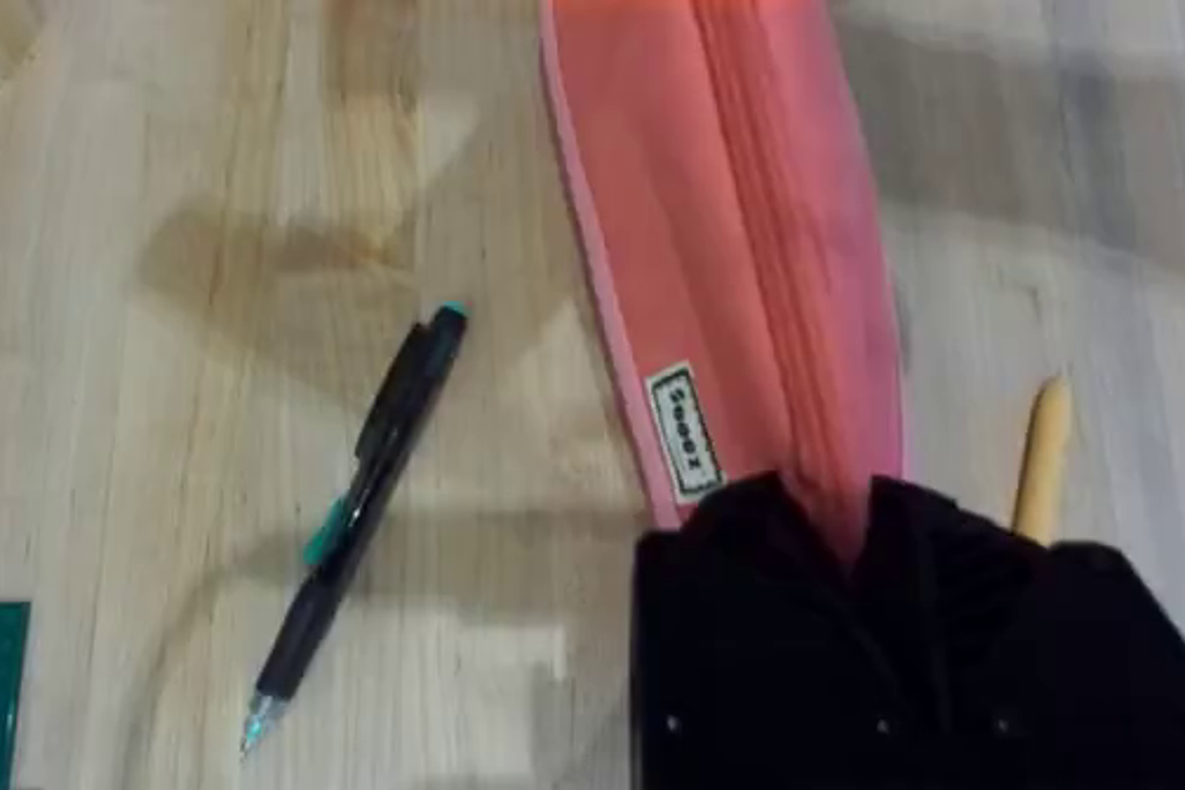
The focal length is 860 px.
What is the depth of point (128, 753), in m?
0.249
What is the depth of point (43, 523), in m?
0.262
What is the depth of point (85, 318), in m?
0.276
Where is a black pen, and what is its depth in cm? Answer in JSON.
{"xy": [353, 530], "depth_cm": 26.1}
